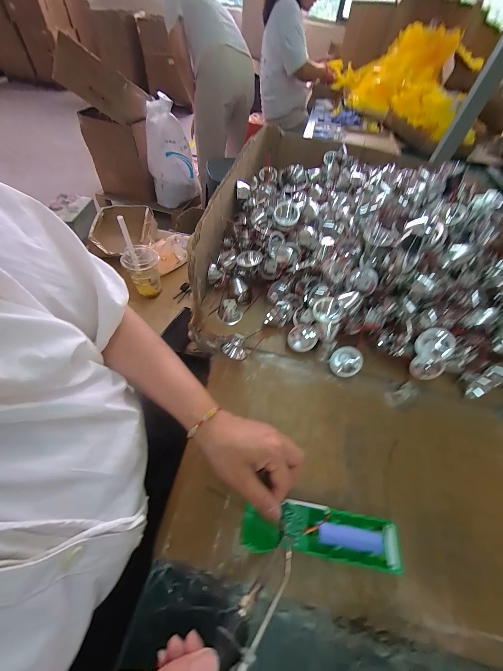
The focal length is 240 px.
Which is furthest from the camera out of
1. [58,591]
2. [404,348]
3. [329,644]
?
[404,348]

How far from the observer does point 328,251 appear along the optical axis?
39.2cm

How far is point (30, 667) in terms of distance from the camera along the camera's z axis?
0.447ft

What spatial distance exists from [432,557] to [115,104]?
1.474 meters

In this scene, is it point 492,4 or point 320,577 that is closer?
point 320,577

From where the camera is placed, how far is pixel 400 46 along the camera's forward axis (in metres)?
0.918

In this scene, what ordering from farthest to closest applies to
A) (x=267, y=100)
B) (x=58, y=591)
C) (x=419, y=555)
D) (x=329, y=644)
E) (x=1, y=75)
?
(x=1, y=75) → (x=267, y=100) → (x=419, y=555) → (x=329, y=644) → (x=58, y=591)

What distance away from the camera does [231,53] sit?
816 millimetres

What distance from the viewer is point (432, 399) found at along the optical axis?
0.350 meters

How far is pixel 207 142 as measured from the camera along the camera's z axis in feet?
3.901

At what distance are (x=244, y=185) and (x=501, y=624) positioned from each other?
64.1 cm

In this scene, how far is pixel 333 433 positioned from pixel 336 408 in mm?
36

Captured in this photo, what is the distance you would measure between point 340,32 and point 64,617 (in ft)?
6.474

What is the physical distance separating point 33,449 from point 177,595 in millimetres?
207

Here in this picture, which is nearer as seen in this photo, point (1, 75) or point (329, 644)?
point (329, 644)

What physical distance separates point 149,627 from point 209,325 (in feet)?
1.074

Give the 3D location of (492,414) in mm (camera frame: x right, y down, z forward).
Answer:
(339, 111, 338)

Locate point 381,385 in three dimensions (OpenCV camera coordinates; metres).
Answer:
(0.196, 0.076, 0.363)

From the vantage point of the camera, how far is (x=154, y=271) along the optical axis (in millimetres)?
631

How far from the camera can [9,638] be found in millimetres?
130

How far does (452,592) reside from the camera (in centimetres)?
23.4

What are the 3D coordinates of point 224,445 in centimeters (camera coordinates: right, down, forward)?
(-2.6, 10.7, 23.4)

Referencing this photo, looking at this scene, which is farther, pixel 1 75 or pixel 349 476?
pixel 1 75
